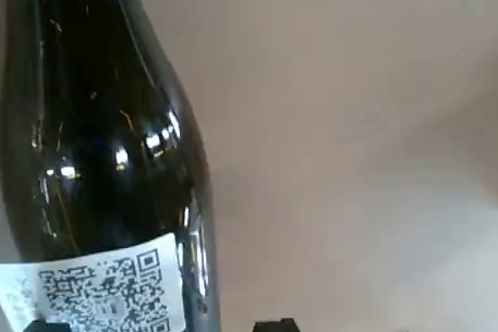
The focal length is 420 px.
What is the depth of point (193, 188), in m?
0.17
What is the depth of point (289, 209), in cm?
29.1
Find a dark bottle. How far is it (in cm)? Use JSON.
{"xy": [102, 180], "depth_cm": 14.5}
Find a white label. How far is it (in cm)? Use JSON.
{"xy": [93, 297], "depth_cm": 15.3}
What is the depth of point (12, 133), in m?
0.15
